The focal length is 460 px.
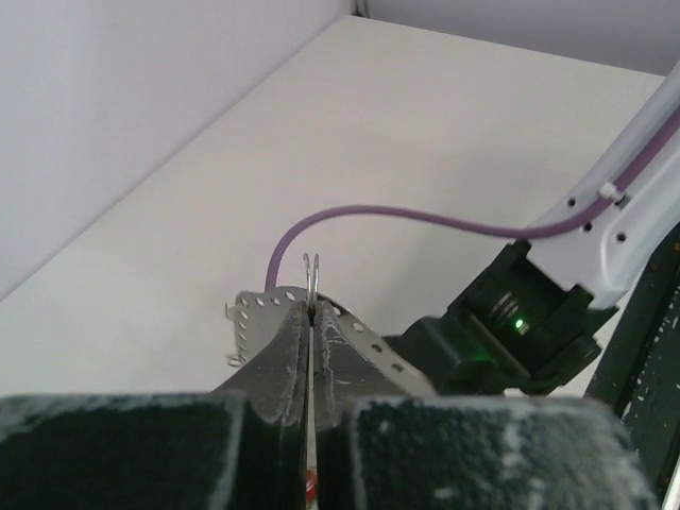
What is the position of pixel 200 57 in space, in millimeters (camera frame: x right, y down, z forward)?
(-238, -335, 762)

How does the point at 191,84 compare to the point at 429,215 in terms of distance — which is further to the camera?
the point at 191,84

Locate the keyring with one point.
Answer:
[312, 271]

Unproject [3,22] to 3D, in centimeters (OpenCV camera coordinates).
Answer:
(-40.3, -27.8, 52.2)

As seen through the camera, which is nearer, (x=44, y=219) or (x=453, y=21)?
(x=44, y=219)

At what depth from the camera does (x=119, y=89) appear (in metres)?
0.670

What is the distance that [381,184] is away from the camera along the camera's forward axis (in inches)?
26.65

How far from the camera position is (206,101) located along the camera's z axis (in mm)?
812

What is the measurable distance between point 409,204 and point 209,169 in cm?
34.2

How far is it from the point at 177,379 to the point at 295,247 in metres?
0.228

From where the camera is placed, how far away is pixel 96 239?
69.5cm

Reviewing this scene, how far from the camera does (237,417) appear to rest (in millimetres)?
37

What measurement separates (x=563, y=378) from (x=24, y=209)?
69.6cm

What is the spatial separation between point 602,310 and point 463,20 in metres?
0.818

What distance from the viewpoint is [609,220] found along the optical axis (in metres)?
0.268

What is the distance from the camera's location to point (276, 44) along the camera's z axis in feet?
2.923

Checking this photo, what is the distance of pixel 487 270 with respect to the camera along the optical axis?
0.319 meters

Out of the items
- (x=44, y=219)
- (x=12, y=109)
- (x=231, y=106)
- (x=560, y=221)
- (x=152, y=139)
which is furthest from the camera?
(x=231, y=106)
